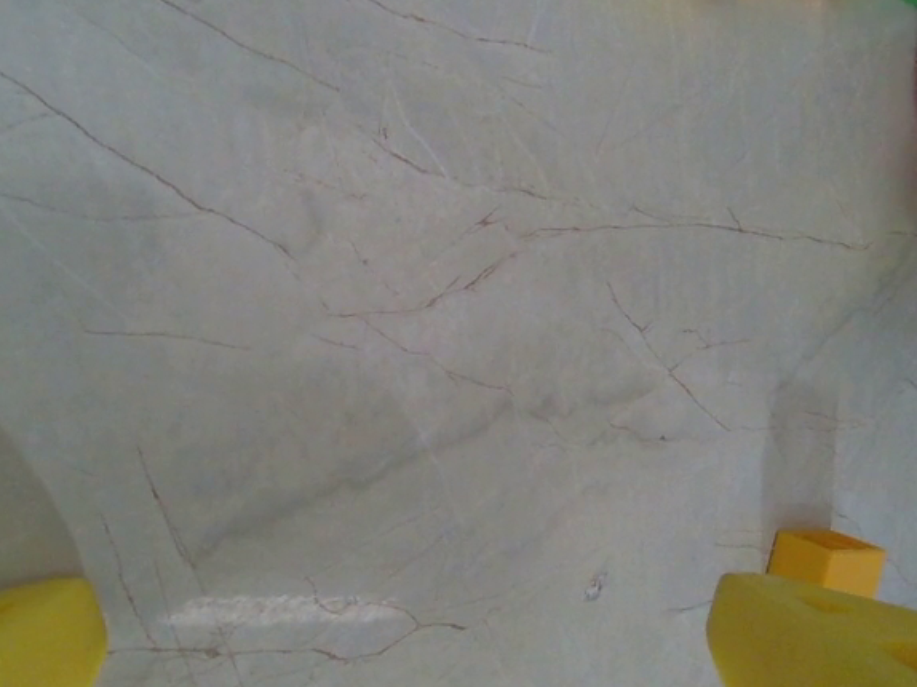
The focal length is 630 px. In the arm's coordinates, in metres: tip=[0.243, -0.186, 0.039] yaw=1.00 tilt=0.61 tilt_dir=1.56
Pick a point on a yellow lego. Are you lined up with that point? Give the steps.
Yellow lego: at (826, 558)
Where the gripper would land if it went straight down: (336, 553)
Gap right in the picture ≈ 0.138 m
Gap up in the picture ≈ -0.028 m
Picture right, in the arm's axes = (cos(yaw), sin(yaw)) = (cos(1.00), sin(1.00)) = (0.540, 0.841)
Picture up, in the arm's axes = (-sin(yaw), cos(yaw)) = (-0.841, 0.540)
Move = gap right × picture right + gap up × picture up = 0.138 × (0.540, 0.841) + (-0.028) × (-0.841, 0.540) = (0.098, 0.101) m
Target = tip + move = (0.243, -0.186) + (0.098, 0.101) = (0.341, -0.085) m
Distance to move = √(0.098² + 0.101²) = 0.141 m
Lined up (within 0.02 m)? 0.141 ≥ 0.02, so no
